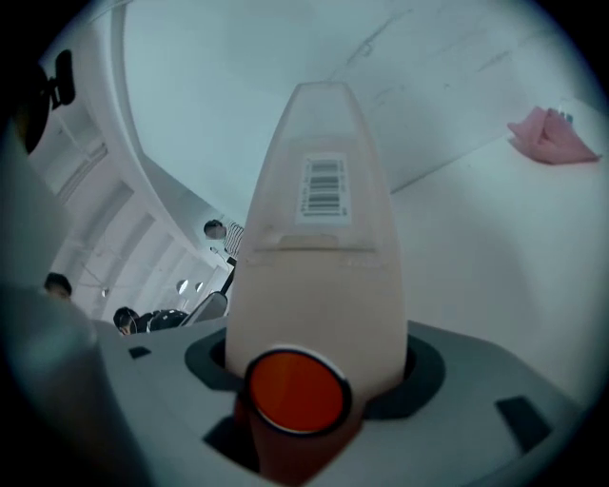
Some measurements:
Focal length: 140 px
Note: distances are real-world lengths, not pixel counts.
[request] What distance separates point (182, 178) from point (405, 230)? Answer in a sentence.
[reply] That's roughly 46.6 inches.
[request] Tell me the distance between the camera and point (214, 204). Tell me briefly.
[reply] 32.8 inches.
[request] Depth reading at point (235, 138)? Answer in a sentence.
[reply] The depth is 15.2 inches.
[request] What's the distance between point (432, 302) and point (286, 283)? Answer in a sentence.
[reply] I get 8.2 inches.
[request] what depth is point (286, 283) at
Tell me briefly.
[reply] 2.8 inches from the camera.
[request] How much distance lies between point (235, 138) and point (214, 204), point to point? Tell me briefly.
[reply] Roughly 23.1 inches in a straight line.
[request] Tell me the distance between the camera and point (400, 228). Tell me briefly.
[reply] Close to 10.9 inches.
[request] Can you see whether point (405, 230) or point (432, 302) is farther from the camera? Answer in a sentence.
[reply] The more distant is point (405, 230).
